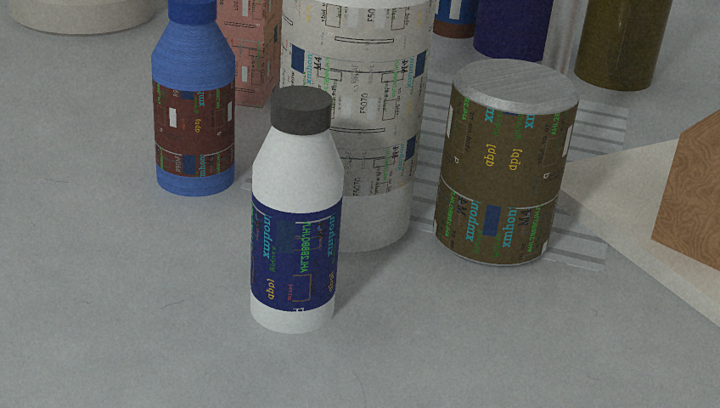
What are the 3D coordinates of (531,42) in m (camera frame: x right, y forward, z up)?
(0.161, 0.847, 0.152)

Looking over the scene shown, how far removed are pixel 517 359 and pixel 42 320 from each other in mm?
254

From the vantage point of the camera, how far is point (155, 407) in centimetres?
42.9

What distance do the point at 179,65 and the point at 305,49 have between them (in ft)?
0.322

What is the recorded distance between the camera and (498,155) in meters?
0.510

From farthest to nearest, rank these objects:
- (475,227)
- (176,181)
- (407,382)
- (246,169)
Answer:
(246,169)
(176,181)
(475,227)
(407,382)

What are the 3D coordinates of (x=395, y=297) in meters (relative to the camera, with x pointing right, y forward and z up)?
(0.020, 0.520, -0.054)

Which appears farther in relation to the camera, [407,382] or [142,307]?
[142,307]

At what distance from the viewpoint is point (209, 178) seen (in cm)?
59.5

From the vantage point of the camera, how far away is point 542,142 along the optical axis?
0.507 m

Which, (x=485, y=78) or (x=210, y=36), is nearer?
(x=485, y=78)

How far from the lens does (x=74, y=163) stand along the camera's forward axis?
2.051 feet

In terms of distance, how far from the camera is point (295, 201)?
0.442 metres

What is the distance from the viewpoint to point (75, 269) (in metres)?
0.520

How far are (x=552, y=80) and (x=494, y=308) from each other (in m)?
0.137

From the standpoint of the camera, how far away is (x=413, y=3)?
48.5 cm

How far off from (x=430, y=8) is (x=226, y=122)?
0.531 feet
